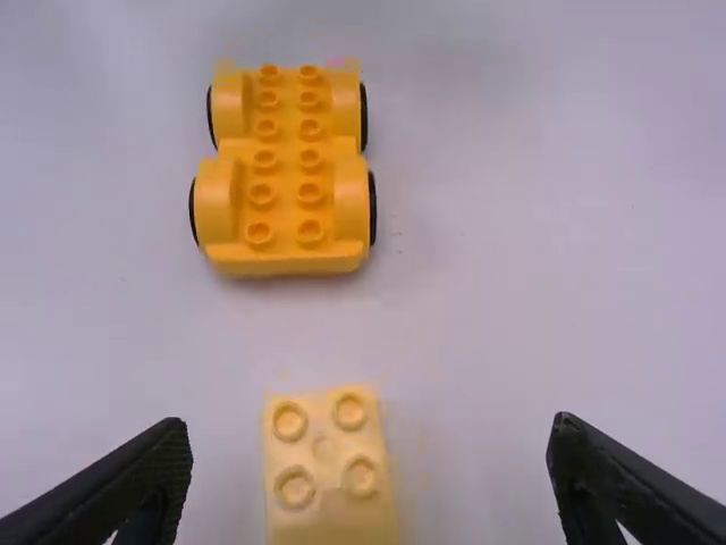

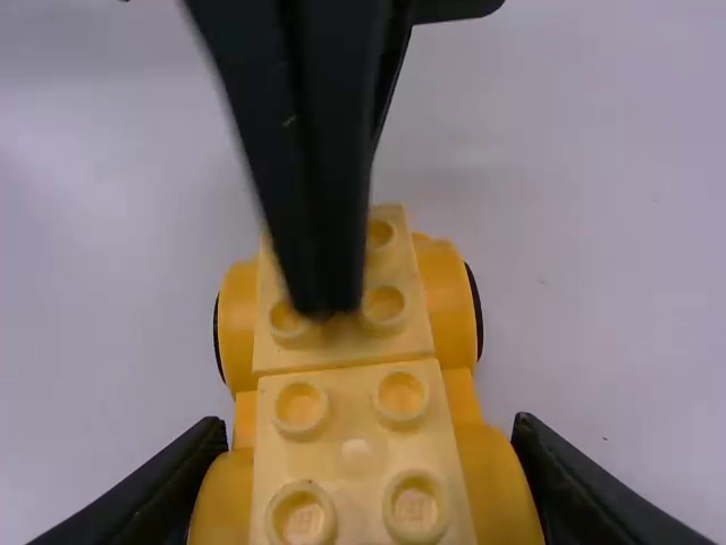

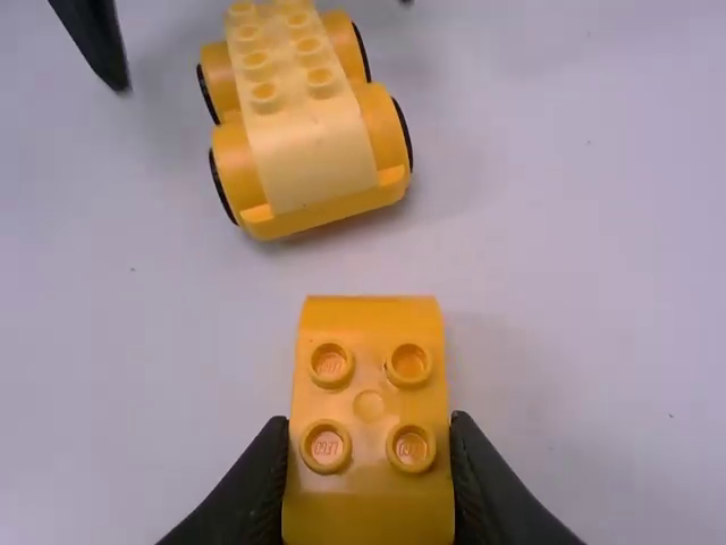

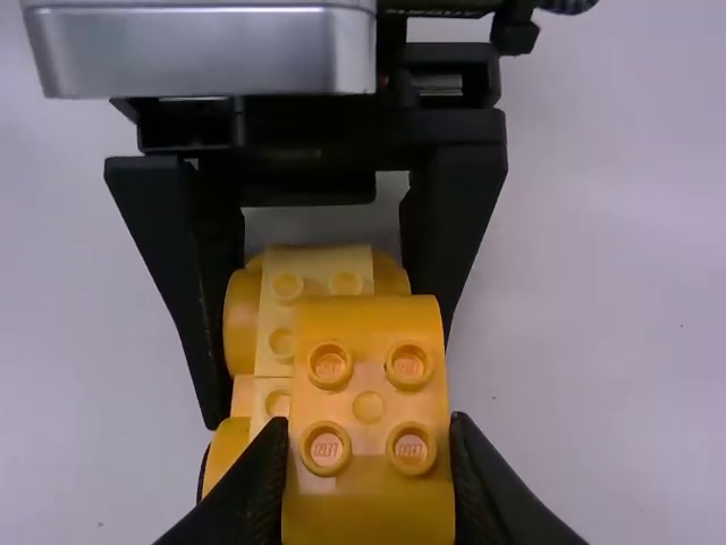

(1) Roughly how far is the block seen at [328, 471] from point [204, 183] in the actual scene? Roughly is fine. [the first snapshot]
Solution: 9 cm.
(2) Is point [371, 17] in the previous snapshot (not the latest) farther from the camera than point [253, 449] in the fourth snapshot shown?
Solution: Yes.
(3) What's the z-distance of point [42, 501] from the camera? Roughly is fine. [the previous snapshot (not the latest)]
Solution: 12 cm.
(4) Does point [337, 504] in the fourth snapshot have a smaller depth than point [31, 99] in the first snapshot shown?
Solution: Yes.
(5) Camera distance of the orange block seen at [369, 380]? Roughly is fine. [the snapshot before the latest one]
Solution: 9 cm.
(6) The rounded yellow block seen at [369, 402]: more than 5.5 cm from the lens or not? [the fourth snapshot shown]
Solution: Yes.
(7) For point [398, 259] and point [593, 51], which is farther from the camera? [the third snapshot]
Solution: Point [593, 51].
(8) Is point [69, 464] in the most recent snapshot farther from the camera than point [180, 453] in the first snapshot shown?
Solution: Yes.
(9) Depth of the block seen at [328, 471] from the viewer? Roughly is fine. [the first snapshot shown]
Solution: 11 cm.
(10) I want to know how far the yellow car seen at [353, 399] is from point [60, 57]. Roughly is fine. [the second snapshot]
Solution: 28 cm.
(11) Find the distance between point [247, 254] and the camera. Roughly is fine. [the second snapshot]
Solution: 15 cm.
